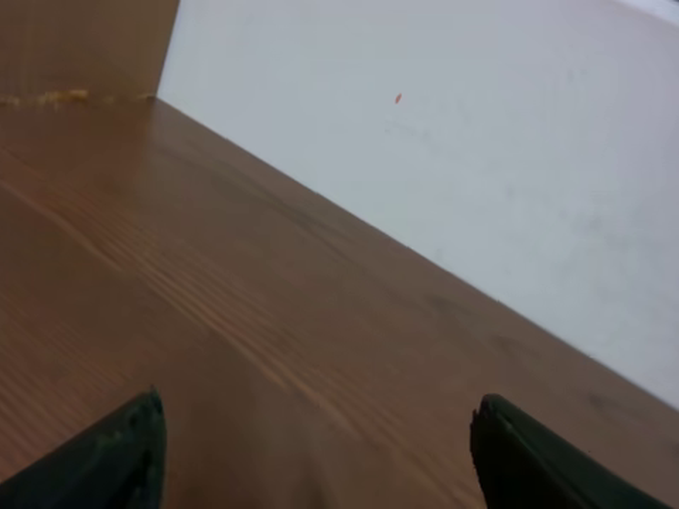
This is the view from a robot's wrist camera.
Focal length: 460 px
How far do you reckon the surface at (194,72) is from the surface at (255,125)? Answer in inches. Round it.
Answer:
5in
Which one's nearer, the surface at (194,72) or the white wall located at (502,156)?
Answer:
the white wall located at (502,156)
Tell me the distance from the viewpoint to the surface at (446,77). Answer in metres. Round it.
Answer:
0.57m
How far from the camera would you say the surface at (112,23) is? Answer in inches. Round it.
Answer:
22in
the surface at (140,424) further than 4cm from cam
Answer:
yes
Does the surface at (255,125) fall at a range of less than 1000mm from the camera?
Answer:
yes
